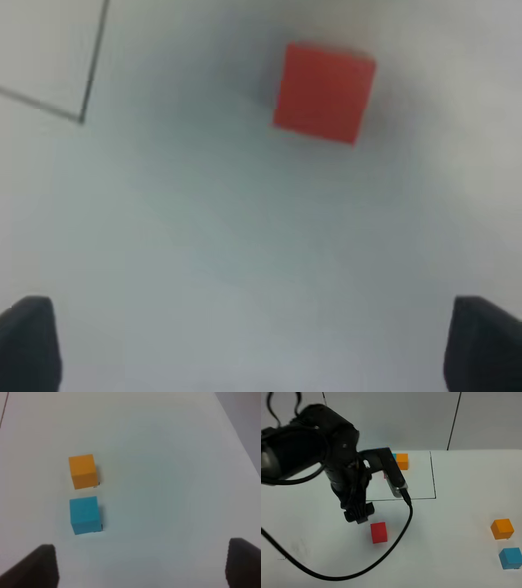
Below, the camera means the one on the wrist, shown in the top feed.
> how far is the black-line rectangle at pixel 84,118 off the gripper centerline, left or right?
A. 10.6 cm left
B. 10.6 cm right
A
> How far into the scene is the black-line rectangle at pixel 84,118, counting from the camera?
A. 29.5 cm
B. 62.0 cm
A
